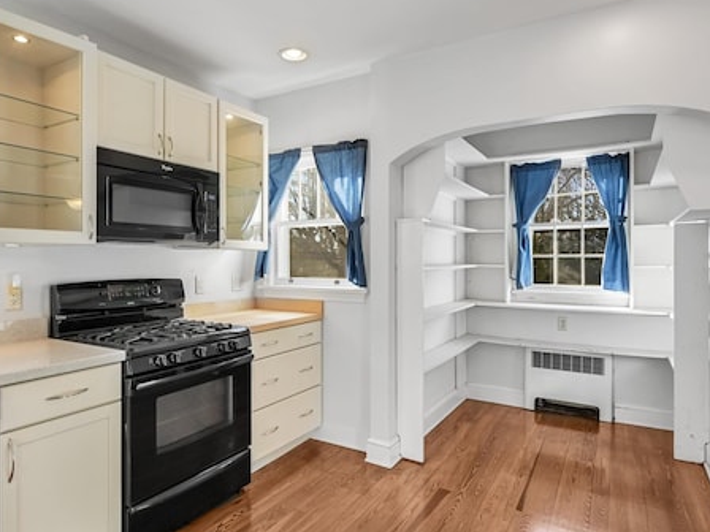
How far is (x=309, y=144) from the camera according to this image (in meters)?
3.66

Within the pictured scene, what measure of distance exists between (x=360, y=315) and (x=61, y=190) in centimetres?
197

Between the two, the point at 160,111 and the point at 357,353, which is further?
the point at 357,353

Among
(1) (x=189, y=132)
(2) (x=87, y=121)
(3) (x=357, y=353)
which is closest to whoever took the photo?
(2) (x=87, y=121)

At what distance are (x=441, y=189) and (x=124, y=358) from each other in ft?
7.94

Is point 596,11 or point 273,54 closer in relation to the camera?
point 596,11

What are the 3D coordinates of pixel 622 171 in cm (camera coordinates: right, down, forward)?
(210, -75, 385)

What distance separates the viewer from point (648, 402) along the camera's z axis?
391 cm

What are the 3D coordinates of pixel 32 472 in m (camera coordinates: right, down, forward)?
(-1.24, 0.79, 1.84)

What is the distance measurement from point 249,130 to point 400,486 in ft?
8.18

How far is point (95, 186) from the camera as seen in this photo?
7.65 feet

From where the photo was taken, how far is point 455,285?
14.3 feet

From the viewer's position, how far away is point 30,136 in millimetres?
2244

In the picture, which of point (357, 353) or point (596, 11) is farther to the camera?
point (357, 353)

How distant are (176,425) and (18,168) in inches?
56.3

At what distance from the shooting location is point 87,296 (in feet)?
8.53

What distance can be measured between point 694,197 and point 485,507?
1.94 meters

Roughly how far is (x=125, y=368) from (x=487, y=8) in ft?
8.26

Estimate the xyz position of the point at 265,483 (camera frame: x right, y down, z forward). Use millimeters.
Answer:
(-546, 1312, 2931)

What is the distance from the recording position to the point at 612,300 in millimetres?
4023

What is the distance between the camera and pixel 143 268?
299 cm

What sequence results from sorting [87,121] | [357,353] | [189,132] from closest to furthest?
1. [87,121]
2. [189,132]
3. [357,353]

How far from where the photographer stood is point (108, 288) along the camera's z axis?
2.72 metres
